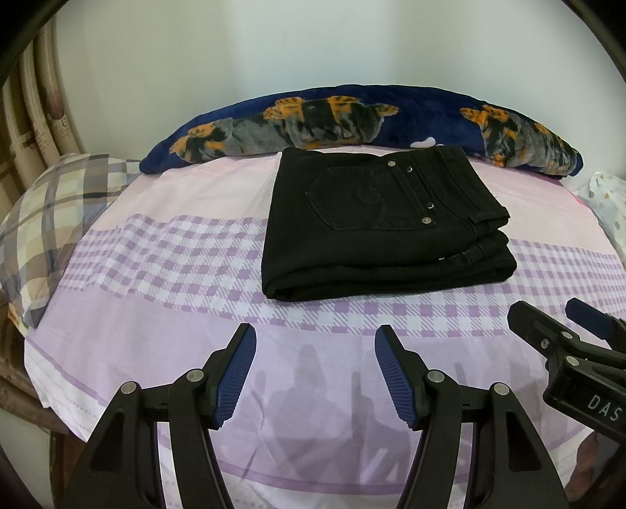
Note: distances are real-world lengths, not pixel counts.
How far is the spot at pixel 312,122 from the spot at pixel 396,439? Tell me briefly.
44.4 centimetres
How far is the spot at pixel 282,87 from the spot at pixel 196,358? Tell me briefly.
55.2 centimetres
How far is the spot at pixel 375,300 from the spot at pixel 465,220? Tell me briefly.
12.3 centimetres
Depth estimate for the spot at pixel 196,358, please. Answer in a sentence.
It's 17.9 centimetres away.
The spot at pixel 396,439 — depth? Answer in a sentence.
It's roughly 13.0 centimetres from the lens.
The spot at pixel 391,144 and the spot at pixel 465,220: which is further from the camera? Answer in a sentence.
The spot at pixel 391,144 is further.
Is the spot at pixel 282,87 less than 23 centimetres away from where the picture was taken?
No.
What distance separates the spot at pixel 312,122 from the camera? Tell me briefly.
Roughly 36.7 centimetres from the viewpoint.
